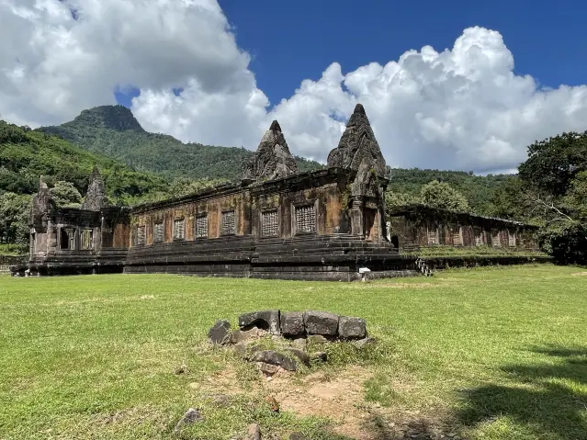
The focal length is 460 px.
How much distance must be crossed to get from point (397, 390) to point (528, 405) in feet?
3.81

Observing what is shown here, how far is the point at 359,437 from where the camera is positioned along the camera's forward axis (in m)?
3.54

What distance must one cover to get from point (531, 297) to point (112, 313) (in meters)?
10.4

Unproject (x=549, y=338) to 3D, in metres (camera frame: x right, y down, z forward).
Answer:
(3.84, 1.78, 6.85)

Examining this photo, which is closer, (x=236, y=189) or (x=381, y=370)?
(x=381, y=370)

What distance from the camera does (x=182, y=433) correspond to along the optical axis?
11.3 feet

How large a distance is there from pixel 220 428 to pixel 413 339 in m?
3.83

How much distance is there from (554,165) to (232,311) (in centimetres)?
5026

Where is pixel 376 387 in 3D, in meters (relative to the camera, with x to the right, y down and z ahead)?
(0.83, 1.67, 4.57)

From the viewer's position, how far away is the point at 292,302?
10.6 meters

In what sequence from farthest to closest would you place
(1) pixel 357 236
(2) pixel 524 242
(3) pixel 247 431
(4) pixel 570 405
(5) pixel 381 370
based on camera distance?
1. (2) pixel 524 242
2. (1) pixel 357 236
3. (5) pixel 381 370
4. (4) pixel 570 405
5. (3) pixel 247 431

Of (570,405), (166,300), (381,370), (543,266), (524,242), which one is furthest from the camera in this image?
(524,242)

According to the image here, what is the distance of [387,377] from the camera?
4.92 metres

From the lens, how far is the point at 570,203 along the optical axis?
33770 millimetres

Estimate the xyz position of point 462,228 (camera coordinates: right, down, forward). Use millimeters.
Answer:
(12137, 594, 32793)

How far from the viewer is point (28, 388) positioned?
14.8ft

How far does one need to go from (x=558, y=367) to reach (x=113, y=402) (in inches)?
189

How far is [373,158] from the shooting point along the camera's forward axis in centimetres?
2385

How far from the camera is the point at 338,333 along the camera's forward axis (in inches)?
228

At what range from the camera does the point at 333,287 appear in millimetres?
14665

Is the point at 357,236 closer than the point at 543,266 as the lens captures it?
Yes

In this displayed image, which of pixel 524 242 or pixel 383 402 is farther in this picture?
pixel 524 242

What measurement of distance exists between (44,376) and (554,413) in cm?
498
